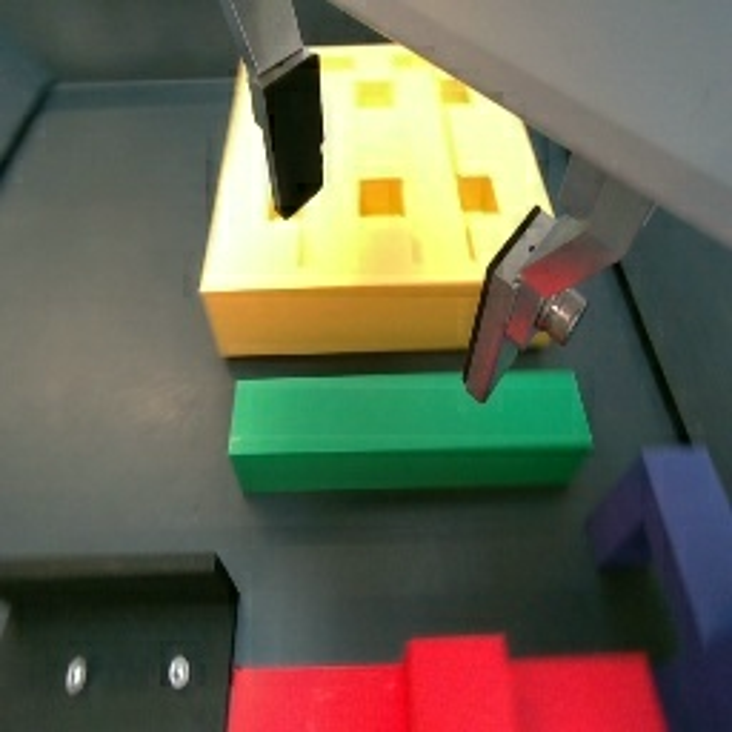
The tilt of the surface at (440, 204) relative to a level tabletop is 0°.
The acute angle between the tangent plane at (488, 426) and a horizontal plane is 2°.
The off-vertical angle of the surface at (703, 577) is 90°.
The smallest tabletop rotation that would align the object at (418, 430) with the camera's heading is 88°.
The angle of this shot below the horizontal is 54°.
